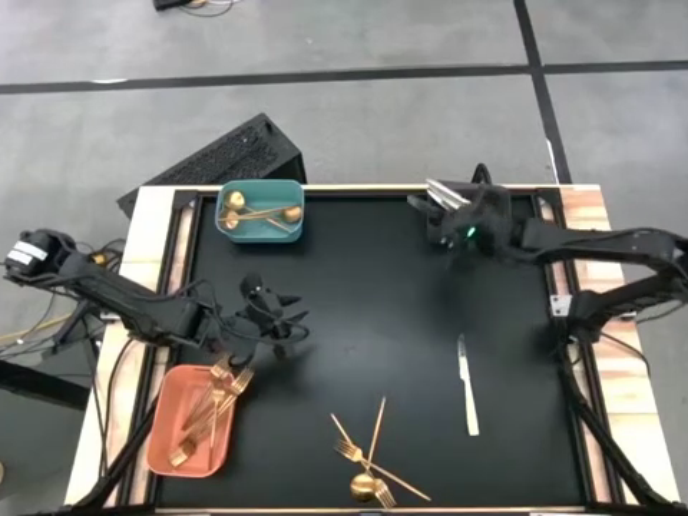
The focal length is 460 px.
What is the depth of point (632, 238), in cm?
68.9
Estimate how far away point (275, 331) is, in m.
0.87
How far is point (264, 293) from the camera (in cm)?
82.3
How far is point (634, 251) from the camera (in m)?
0.68
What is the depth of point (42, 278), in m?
0.69
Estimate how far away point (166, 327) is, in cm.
75.4
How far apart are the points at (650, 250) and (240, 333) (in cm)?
64.1
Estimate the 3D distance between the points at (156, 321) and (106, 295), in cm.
8.5
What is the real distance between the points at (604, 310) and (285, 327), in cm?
60.1
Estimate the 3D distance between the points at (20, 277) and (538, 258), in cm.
81.2
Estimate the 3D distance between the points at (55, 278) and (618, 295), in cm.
94.2
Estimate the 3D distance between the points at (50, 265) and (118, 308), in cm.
15.1
